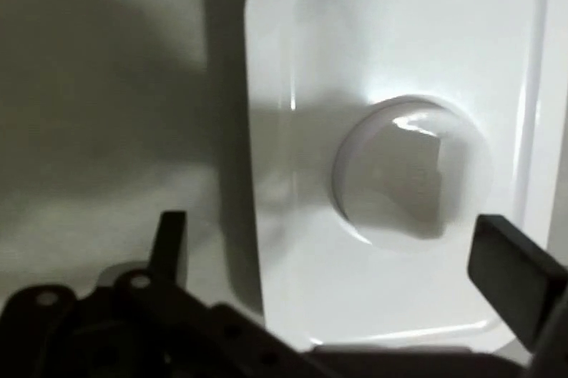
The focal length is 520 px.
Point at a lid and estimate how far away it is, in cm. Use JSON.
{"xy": [414, 33], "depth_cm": 18.8}
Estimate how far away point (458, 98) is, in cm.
19.9
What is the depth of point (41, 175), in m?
0.205
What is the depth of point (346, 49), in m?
0.189
